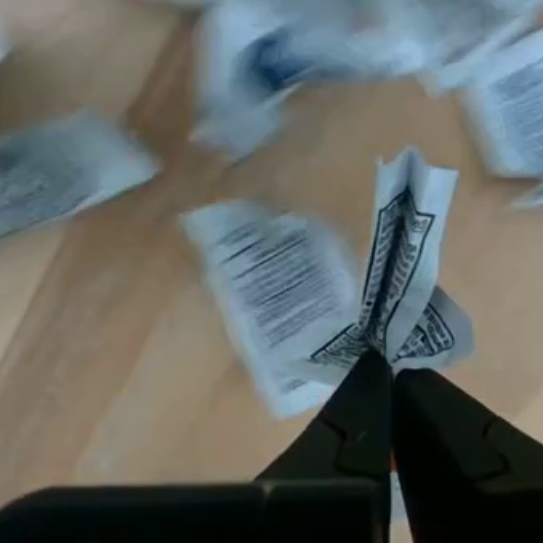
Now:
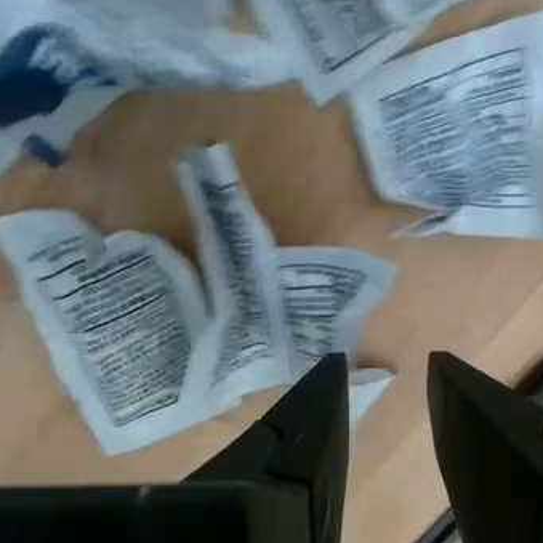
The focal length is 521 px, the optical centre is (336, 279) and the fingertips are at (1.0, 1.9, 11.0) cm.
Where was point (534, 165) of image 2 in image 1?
out of view
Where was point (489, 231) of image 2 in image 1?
out of view
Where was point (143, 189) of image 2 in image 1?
[305, 177]
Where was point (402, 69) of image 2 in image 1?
[518, 53]
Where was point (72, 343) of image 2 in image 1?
[246, 317]
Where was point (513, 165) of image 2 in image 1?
out of view
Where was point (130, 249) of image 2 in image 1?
[292, 230]
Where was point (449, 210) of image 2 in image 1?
out of view
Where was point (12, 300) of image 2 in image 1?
[196, 283]
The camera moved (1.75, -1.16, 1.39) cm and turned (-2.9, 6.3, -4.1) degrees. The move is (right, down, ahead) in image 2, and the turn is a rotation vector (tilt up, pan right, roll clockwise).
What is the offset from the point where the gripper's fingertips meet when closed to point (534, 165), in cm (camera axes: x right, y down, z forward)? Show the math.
Match in image 1: out of view, so can't triangulate
Depth by eye ≈ 11.3 cm
Right of the camera = (x − centre x) × depth / focal length = (534 − 336) × 11.3 / 521 = 4.3 cm
Down from the camera = (y − centre y) × depth / focal length = (165 − 279) × 11.3 / 521 = -2.5 cm
Offset = (right, down, depth) − fingertips = (4.3, -2.5, 11.3) − (1.0, 1.9, 11.0) = (3.3, -4.4, 0.3) cm
Between the fingers? no
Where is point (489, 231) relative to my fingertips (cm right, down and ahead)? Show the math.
Match in image 1: out of view, so can't triangulate
Depth by eye ≈ 11.6 cm
Right of the camera = (x − centre x) × depth / focal length = (489 − 336) × 11.6 / 521 = 3.4 cm
Down from the camera = (y − centre y) × depth / focal length = (231 − 279) × 11.6 / 521 = -1.1 cm
Offset = (right, down, depth) − fingertips = (3.4, -1.1, 11.6) − (1.0, 1.9, 11.0) = (2.4, -3.0, 0.6) cm
Between the fingers? no
